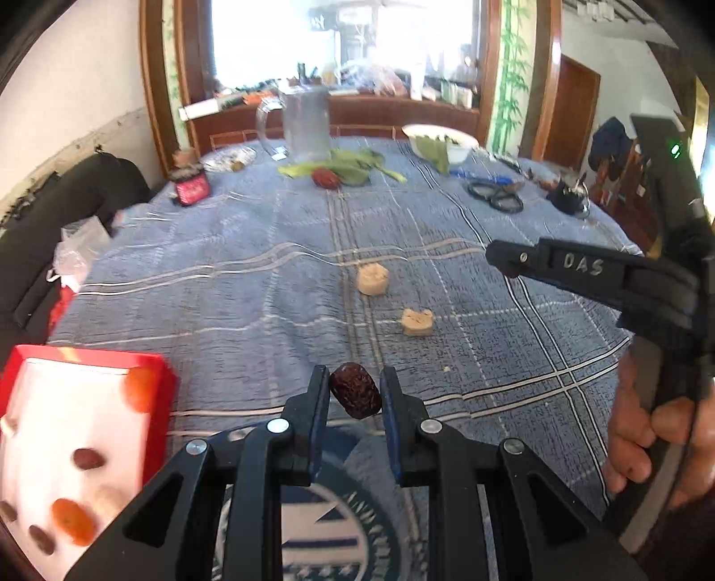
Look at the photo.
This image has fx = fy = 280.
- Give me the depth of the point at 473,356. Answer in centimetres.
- 18.5 cm
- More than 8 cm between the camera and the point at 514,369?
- Yes
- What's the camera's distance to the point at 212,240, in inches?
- 11.1 in
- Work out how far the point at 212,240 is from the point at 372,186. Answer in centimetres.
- 22.9 cm
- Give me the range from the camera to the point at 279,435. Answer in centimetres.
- 7.3 cm
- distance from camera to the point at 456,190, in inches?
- 14.8 in
